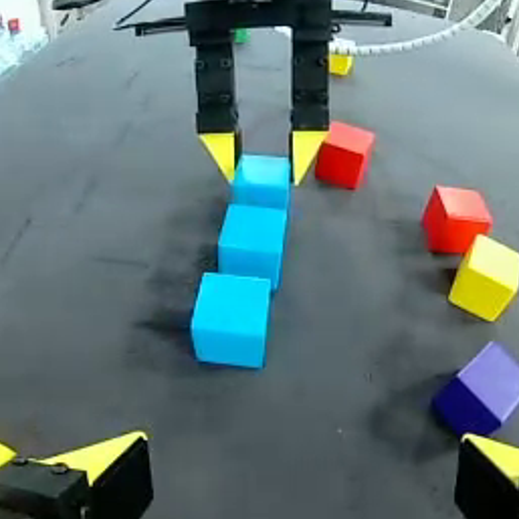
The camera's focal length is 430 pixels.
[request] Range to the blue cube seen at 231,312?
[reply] Its depth is about 17.5 centimeters.
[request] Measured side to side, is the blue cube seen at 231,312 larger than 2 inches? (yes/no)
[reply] no
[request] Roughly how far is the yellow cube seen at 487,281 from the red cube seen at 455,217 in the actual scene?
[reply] Approximately 4.5 centimeters.
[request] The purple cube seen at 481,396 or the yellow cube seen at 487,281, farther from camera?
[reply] I think the yellow cube.
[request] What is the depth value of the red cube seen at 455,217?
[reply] 23.1 centimeters from the camera.
